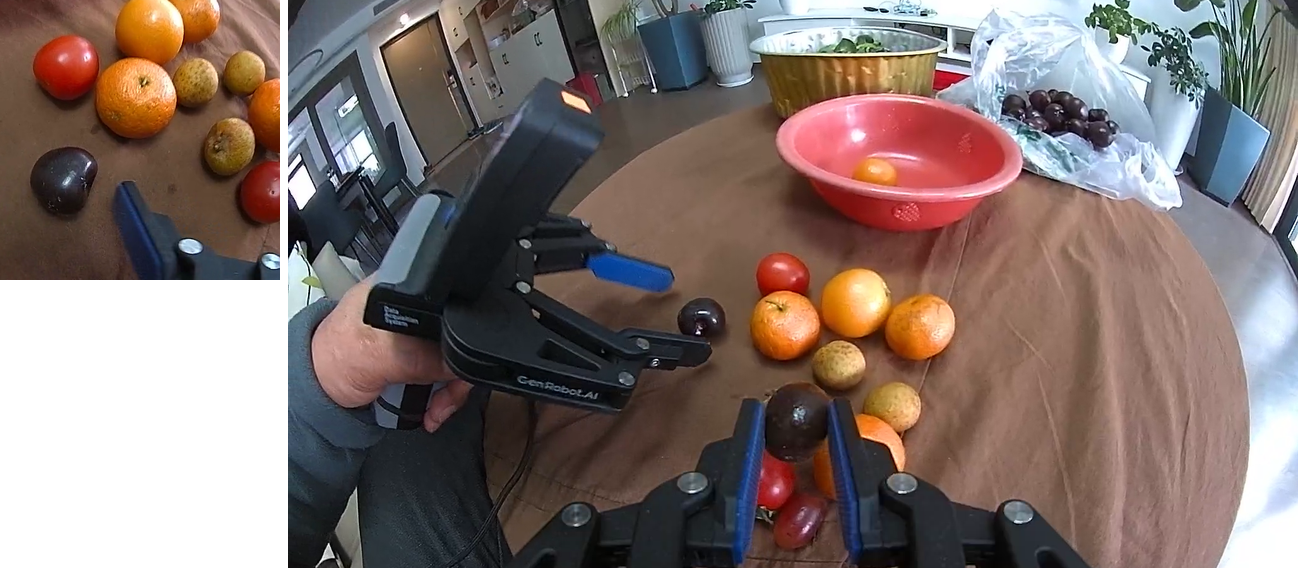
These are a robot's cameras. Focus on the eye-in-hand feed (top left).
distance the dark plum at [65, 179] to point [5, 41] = 3.7 inches.
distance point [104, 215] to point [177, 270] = 2.4 inches.
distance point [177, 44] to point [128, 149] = 2.4 inches.
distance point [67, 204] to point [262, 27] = 7.9 inches.
